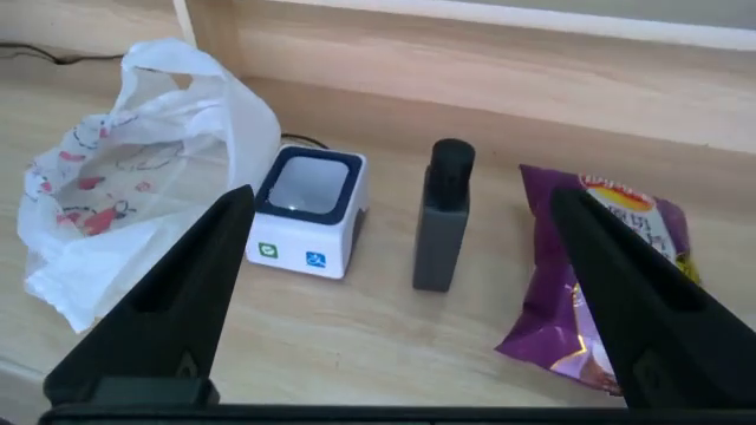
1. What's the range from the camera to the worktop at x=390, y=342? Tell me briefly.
Seen from the camera, the worktop at x=390, y=342 lies at a depth of 33.1 cm.
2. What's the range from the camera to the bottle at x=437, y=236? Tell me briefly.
Seen from the camera, the bottle at x=437, y=236 lies at a depth of 31.0 cm.
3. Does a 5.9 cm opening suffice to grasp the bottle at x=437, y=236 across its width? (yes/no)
yes
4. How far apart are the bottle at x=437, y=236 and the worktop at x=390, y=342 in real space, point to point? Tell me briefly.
Measured in 3D, the distance from the bottle at x=437, y=236 to the worktop at x=390, y=342 is 10.3 cm.
